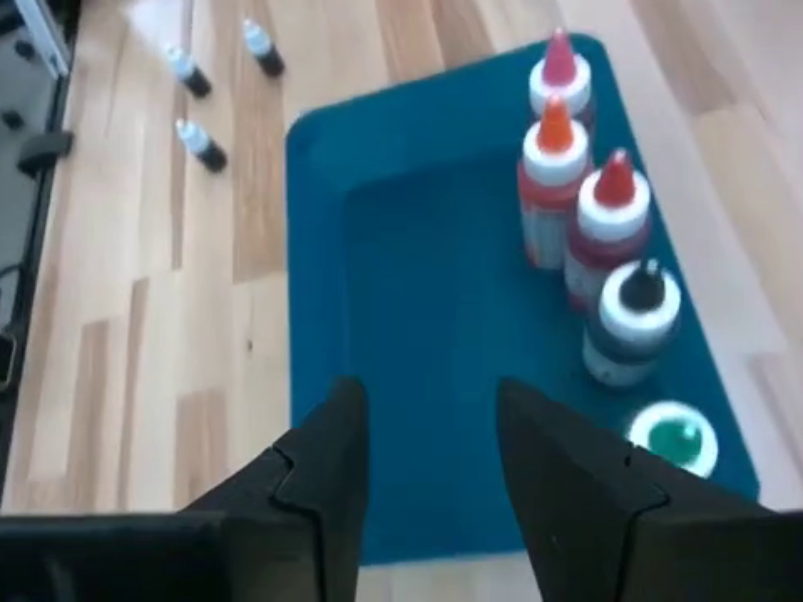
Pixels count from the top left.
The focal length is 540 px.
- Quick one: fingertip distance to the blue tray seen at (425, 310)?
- roughly 0.227 m
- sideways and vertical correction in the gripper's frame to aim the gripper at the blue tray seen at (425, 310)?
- 0.016 m right, 0.066 m down
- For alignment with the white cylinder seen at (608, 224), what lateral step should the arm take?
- 0.080 m right
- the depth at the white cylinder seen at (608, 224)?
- roughly 0.218 m
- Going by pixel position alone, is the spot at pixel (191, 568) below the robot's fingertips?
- yes
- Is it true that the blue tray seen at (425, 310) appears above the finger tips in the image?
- yes
